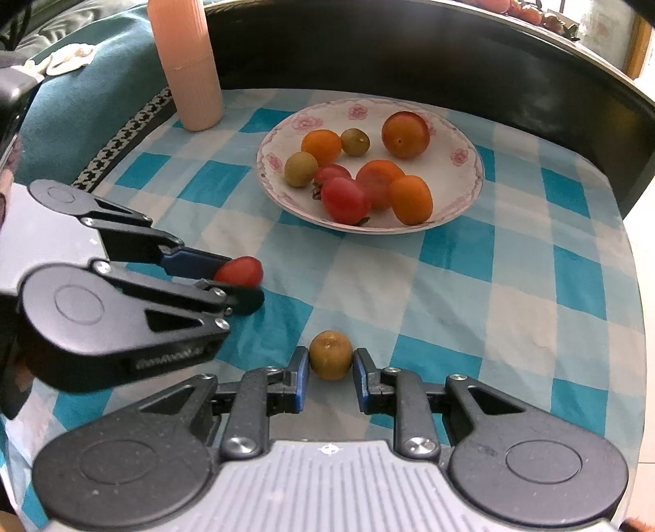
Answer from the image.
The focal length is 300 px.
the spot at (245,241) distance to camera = 222 mm
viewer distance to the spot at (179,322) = 105 mm
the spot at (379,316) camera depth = 186 mm
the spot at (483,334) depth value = 174 mm
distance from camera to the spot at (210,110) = 296 mm
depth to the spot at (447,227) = 218 mm
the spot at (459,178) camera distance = 217 mm
